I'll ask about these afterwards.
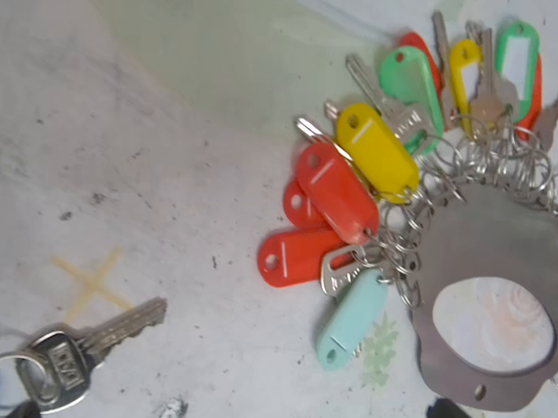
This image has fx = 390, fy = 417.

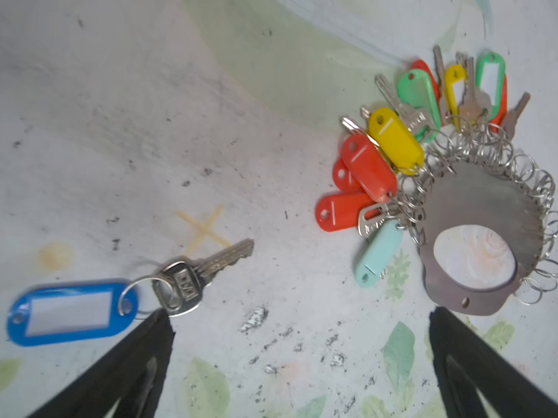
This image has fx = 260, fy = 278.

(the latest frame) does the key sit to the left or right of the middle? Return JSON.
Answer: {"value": "right"}
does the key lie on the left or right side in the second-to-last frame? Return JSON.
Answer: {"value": "right"}
